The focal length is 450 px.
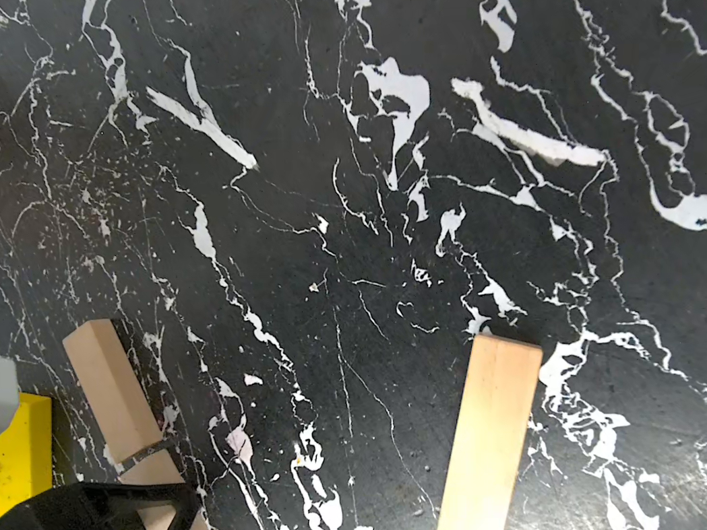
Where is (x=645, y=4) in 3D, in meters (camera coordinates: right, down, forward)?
(0.119, -0.098, 0.184)

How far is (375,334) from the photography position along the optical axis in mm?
224

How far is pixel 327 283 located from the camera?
23.5 cm

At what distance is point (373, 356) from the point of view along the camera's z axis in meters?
0.224

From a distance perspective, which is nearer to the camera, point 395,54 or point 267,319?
point 395,54

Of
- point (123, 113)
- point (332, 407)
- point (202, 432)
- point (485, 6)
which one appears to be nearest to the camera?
point (485, 6)

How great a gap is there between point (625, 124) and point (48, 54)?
0.324 meters

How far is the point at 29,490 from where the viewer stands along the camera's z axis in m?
0.291

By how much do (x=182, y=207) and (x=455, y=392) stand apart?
7.00 inches

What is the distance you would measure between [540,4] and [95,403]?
300mm

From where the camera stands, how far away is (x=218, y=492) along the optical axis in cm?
25.7

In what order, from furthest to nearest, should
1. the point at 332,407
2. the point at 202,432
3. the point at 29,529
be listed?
1. the point at 202,432
2. the point at 332,407
3. the point at 29,529

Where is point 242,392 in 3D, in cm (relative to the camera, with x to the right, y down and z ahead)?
(-6.0, 6.7, 25.2)

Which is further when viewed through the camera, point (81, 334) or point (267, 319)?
point (81, 334)

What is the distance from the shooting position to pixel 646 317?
17.7 centimetres

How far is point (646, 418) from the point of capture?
175 millimetres

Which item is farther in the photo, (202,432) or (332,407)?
(202,432)

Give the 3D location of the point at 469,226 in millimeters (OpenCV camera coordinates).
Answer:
(54, -16, 208)

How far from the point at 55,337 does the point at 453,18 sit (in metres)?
0.290

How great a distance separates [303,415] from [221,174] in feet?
0.421

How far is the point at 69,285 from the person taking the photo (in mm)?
302

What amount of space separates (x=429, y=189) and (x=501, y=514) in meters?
0.141

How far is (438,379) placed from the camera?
0.211 metres
